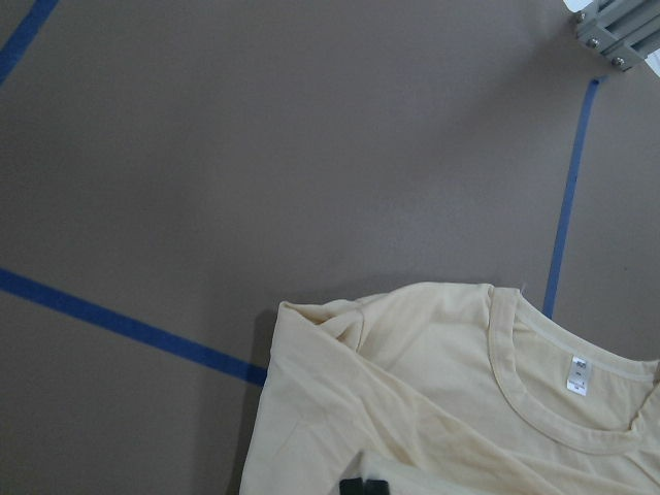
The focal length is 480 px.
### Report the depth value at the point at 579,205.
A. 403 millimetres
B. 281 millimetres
A

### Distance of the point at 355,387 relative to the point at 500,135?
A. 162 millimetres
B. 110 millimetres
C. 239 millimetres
C

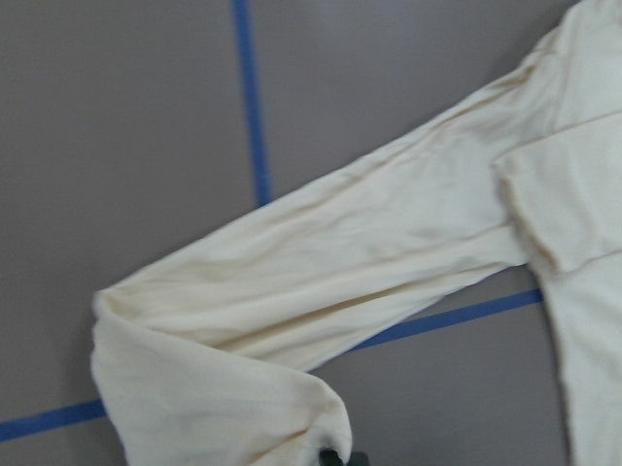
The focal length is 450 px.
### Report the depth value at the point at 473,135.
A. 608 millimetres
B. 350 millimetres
B

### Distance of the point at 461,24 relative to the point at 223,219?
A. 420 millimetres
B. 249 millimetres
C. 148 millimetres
B

